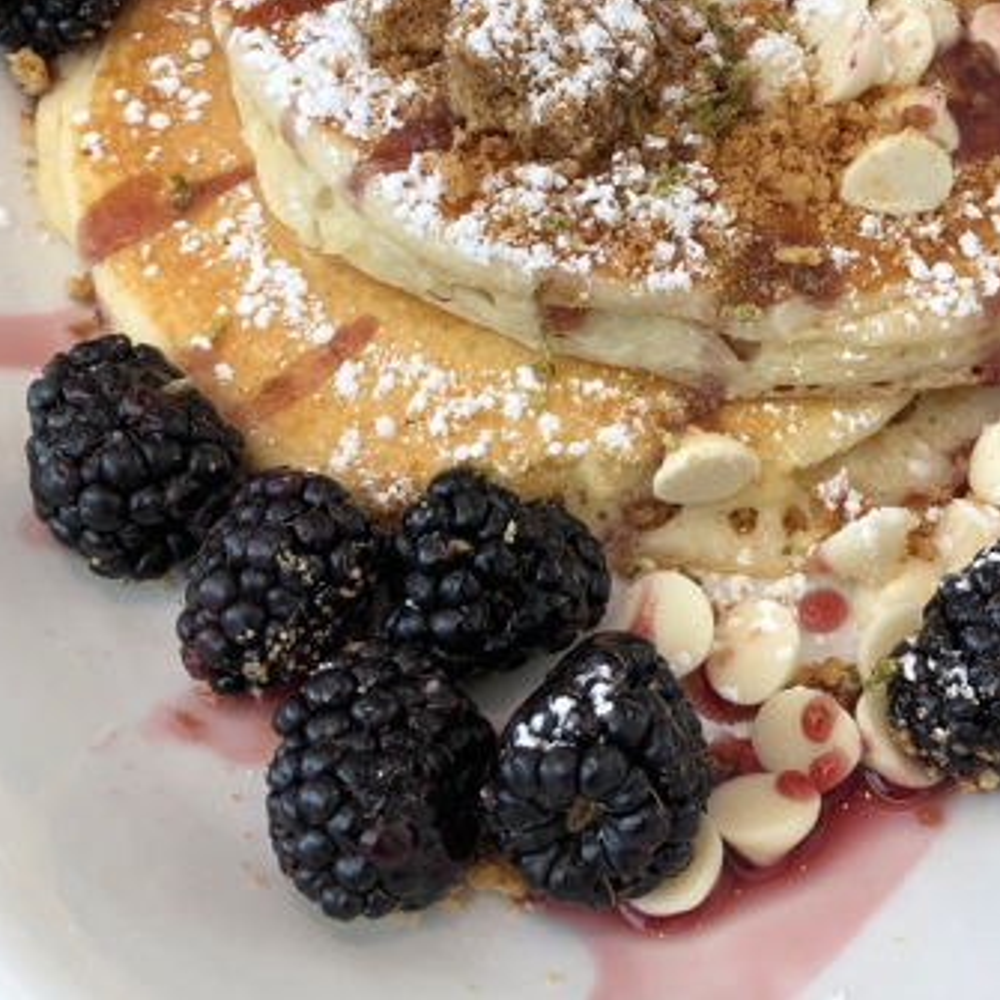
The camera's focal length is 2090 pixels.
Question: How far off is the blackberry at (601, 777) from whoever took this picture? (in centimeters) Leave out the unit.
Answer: 19.5

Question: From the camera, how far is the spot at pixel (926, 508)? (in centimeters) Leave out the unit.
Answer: 23.7

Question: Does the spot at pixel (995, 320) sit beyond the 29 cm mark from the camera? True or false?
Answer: false

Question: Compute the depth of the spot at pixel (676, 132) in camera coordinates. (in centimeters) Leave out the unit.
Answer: 23.4

